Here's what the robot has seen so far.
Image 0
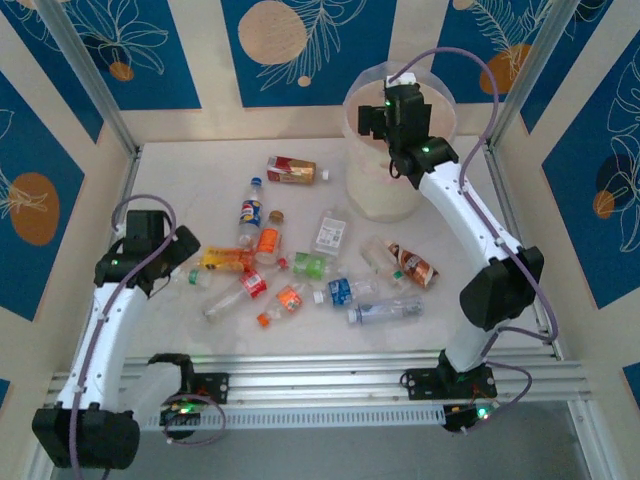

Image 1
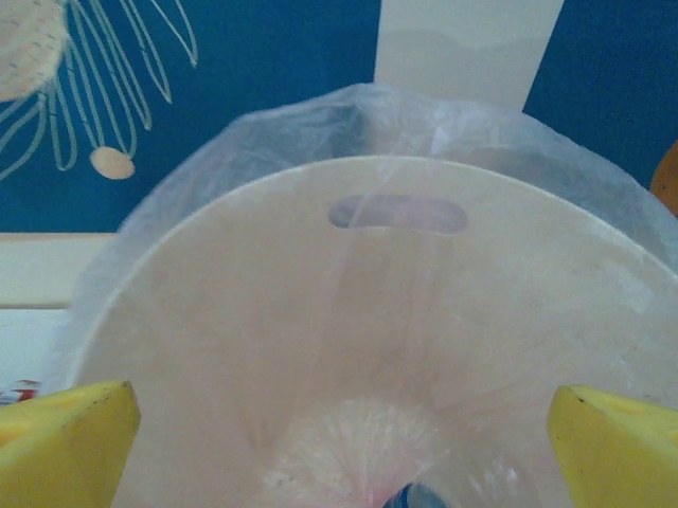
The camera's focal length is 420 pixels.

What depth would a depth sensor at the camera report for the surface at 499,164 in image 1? 232mm
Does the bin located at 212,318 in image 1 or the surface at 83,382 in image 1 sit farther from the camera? the bin located at 212,318 in image 1
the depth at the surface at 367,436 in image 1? 392mm
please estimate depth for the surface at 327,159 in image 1 234mm
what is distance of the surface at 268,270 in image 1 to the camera 265mm
